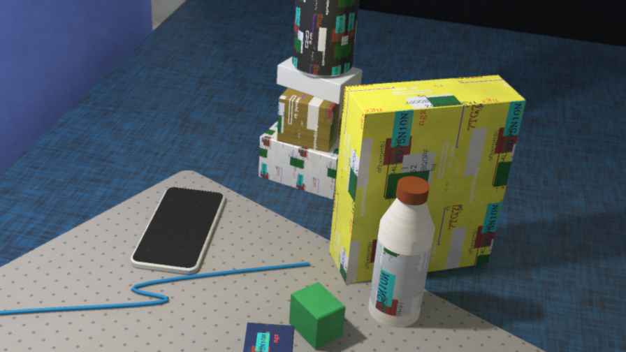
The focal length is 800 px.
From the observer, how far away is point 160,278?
0.85 metres

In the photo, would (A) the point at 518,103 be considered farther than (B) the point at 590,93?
No

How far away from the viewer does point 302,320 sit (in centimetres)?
77.8

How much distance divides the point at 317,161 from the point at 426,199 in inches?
10.15

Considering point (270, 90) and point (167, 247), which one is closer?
point (167, 247)

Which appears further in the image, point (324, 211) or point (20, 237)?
point (324, 211)

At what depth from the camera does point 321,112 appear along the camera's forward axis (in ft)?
3.12

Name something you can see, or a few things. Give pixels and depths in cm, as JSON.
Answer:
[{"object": "box", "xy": [432, 147], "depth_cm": 79.3}, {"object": "phone", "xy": [179, 231], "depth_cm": 90.6}, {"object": "bottle", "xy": [402, 255], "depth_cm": 75.9}]

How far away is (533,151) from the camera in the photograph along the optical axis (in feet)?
3.73

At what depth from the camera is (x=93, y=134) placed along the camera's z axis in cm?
109.6

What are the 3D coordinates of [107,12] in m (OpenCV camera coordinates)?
(-0.381, -0.303, 1.487)

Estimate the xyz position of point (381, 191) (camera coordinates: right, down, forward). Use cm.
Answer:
(6.9, 1.5, 80.4)

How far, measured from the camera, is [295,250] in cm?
90.4

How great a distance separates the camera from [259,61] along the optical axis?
133.4 cm

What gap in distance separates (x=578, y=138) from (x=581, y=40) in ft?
1.32

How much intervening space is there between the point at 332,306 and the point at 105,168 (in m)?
0.41

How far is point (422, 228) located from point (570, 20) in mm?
896

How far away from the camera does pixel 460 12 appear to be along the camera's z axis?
152.8 centimetres
